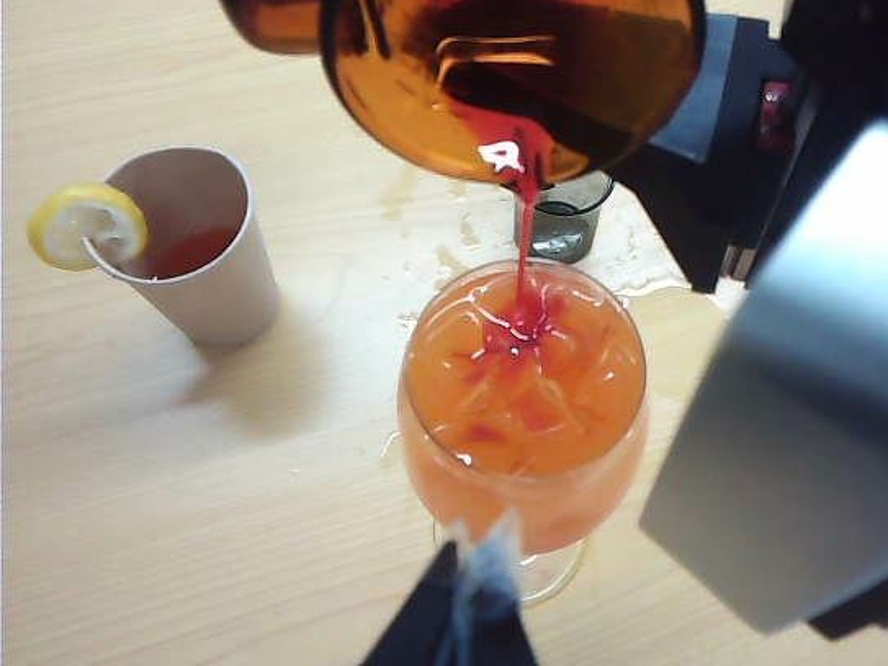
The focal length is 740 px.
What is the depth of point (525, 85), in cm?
13.7
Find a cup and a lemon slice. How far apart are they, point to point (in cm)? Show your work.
Cup: at (208, 272), depth ≈ 32.9 cm
Lemon slice: at (100, 215), depth ≈ 33.1 cm
Offset across the image ≈ 5.5 cm
Depth offset = 33.1 - 32.9 = 0.2 cm
Total distance = √(offset across the image² + depth offset²) = √(5.5² + 0.2²) = 5.5 cm
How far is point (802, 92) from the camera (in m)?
0.146
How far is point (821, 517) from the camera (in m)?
0.066
